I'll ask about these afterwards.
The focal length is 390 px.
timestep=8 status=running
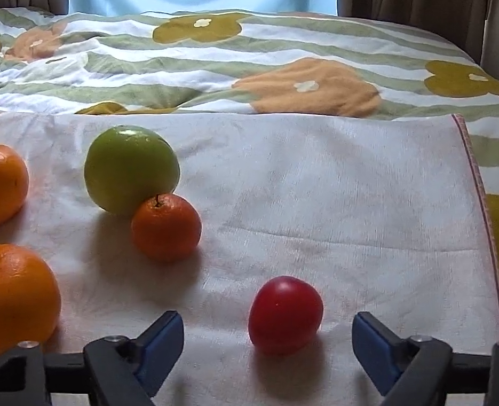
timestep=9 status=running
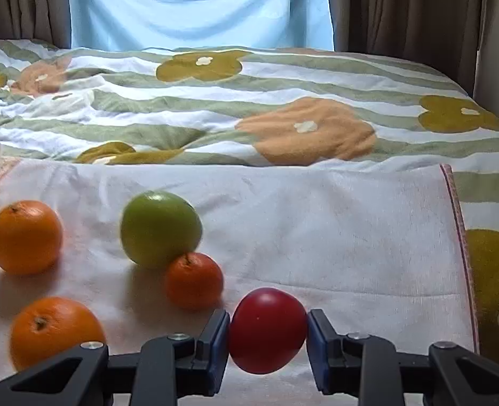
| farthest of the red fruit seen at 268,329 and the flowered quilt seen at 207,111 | the flowered quilt |
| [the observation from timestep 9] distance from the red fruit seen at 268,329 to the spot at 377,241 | 17 centimeters |
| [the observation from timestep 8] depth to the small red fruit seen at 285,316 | 15 centimeters |
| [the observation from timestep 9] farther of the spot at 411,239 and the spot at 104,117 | the spot at 104,117 |
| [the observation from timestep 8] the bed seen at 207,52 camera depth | 92 centimeters |
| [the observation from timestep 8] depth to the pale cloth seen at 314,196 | 24 centimeters |
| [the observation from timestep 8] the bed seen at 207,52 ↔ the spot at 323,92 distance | 34 centimeters |
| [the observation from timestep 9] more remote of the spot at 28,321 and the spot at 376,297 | the spot at 376,297 |
